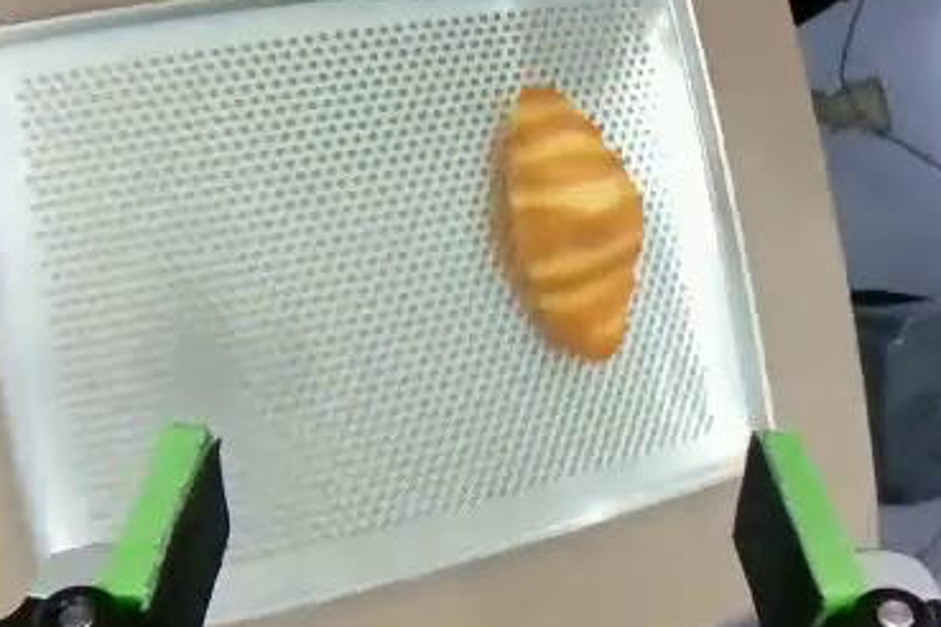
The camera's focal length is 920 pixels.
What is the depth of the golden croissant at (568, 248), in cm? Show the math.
Physical size ≈ 13.5 cm
Opposite edges: (568, 95), (568, 353)
Size in the image = 353 - 95 = 258 px
Depth = focal length × physical size / size in the image = 920 × 13.5 / 258 = 48.1 cm
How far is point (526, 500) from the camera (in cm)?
47.7
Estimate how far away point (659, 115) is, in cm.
53.1
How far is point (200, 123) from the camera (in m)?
0.45
